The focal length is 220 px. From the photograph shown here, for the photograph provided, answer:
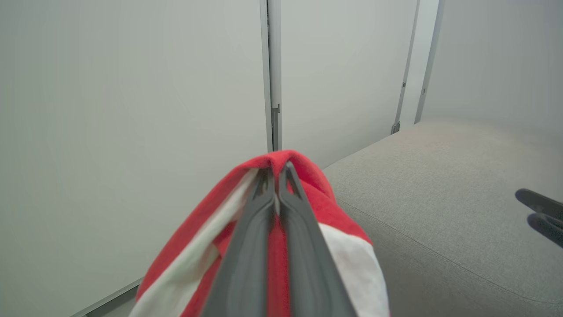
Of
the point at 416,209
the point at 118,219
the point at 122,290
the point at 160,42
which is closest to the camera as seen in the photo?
the point at 416,209

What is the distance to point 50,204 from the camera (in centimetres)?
44.5

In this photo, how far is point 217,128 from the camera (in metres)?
0.661

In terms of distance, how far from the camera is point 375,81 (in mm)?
1190

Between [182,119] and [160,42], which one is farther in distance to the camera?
[182,119]

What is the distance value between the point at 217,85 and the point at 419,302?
0.691 meters

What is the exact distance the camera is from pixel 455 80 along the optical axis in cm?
121.7

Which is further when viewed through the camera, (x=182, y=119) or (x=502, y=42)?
(x=502, y=42)

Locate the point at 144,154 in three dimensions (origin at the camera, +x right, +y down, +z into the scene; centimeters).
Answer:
(-35.4, 0.9, 54.7)

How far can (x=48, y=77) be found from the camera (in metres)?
0.390

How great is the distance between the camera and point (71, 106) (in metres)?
0.425

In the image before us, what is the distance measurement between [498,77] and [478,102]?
6.02 inches

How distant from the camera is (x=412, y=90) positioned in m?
1.439

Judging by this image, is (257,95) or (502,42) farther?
(502,42)

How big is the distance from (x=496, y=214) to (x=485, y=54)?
110.1cm

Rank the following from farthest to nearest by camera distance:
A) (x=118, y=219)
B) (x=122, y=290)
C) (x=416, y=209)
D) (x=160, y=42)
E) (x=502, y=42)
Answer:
(x=502, y=42), (x=122, y=290), (x=118, y=219), (x=160, y=42), (x=416, y=209)

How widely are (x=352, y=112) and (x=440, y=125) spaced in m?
0.392

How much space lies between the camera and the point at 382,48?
1127mm

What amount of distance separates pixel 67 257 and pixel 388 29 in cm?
153.6

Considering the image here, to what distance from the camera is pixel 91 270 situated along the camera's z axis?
0.536 m

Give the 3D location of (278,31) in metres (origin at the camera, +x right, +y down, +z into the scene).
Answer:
(-0.012, -0.391, 0.696)

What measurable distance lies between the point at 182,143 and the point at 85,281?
1.450 ft

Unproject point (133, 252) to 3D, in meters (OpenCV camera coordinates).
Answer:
(-0.428, 0.292, 0.599)
